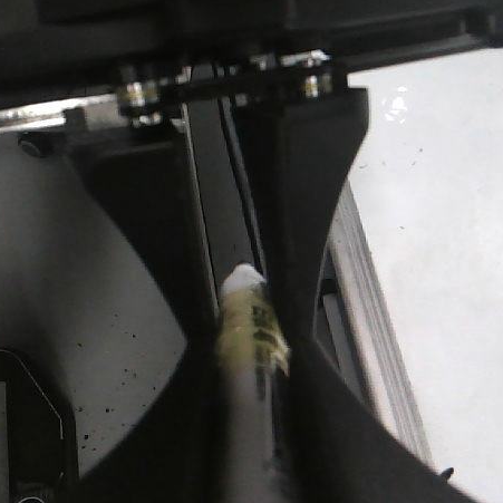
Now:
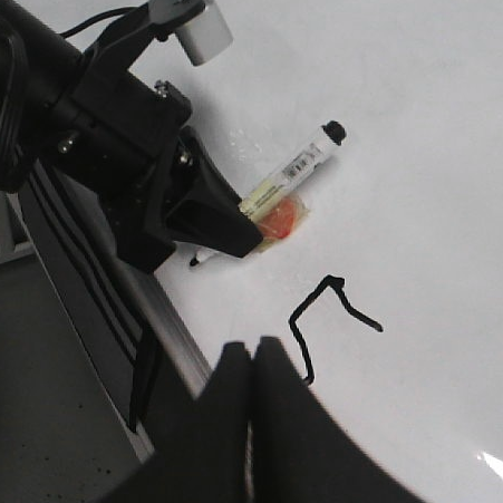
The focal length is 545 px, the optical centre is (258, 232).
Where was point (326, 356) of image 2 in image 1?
out of view
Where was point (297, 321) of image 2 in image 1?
out of view
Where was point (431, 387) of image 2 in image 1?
out of view
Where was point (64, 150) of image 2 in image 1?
moved
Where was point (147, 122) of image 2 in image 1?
moved
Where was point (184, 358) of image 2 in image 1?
[395, 401]
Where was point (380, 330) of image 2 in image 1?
out of view
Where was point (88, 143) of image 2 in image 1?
moved
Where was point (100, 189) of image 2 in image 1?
moved
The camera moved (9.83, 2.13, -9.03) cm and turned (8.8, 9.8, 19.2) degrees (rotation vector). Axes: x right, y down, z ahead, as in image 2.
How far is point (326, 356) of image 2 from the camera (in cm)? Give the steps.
Same point in image 1: out of view, so can't triangulate
Estimated depth ≈ 31.1 cm
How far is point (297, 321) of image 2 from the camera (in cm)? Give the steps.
Same point in image 1: out of view, so can't triangulate
Estimated depth ≈ 32.4 cm
